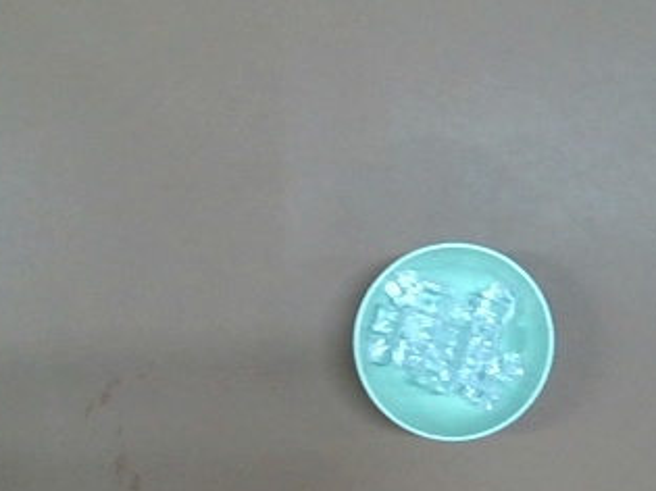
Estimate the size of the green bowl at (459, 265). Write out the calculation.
Physical span ≈ 13.7 cm
Edges: (352, 342), (552, 342)
Span in the image = 552 - 352 = 200 px
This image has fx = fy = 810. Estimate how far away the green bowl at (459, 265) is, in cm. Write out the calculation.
Depth = focal length * physical span / span in the image = 810 * 13.7 / 200 = 55.5 cm
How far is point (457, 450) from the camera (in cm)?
60.6
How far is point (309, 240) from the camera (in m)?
0.584
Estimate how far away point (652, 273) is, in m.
0.587
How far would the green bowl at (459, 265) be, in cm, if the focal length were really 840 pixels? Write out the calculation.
Depth = focal length * physical span / span in the image = 840 * 13.7 / 200 = 57.5 cm
